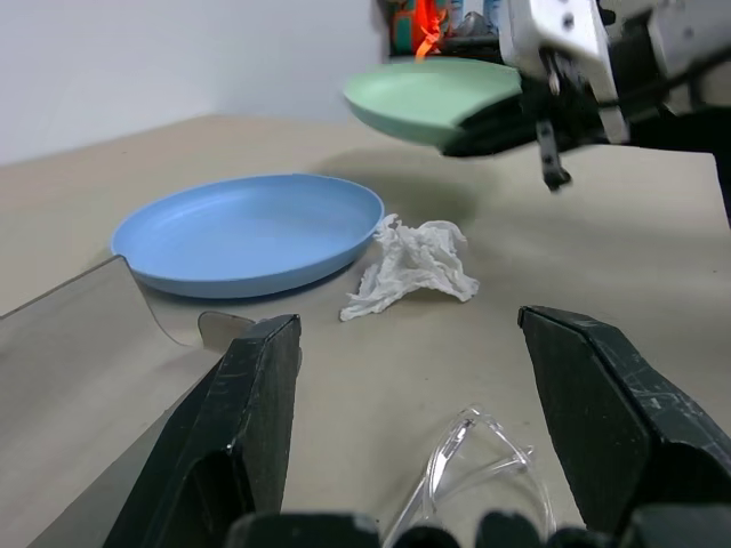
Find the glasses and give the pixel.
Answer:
[480,467]

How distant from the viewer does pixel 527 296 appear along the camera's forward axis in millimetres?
274

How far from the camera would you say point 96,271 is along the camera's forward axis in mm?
216

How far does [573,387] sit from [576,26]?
0.186m

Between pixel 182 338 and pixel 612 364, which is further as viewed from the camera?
pixel 182 338

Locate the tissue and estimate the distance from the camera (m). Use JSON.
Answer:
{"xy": [409, 266], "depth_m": 0.271}

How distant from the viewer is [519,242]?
1.093ft

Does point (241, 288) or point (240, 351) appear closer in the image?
point (240, 351)

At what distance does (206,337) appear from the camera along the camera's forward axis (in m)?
0.223

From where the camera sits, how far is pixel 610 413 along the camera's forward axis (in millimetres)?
67

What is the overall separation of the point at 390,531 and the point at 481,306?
146 millimetres

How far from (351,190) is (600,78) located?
0.703 ft

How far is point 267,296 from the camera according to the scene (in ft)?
0.919

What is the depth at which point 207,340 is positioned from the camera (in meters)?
0.225

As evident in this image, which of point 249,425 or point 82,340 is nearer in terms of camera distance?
point 249,425

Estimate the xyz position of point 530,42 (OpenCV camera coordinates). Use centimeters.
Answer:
(7.4, -10.6, 20.1)

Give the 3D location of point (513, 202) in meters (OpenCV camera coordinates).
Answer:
(0.128, -0.064, 0.394)

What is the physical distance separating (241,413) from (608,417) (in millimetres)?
55

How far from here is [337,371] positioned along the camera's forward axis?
0.707 feet
